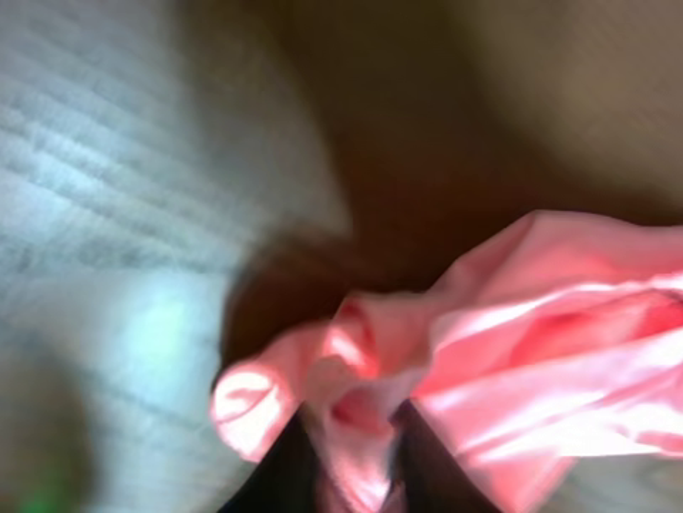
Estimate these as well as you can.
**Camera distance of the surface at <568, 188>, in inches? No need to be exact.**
7 inches.

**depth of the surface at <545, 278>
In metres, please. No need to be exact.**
0.18 metres.

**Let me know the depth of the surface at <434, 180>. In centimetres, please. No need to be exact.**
16 centimetres.

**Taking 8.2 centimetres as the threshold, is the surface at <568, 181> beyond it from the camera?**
Yes.

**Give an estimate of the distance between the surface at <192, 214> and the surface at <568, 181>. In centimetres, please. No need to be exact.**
14 centimetres.

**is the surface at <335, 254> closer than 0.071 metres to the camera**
No.

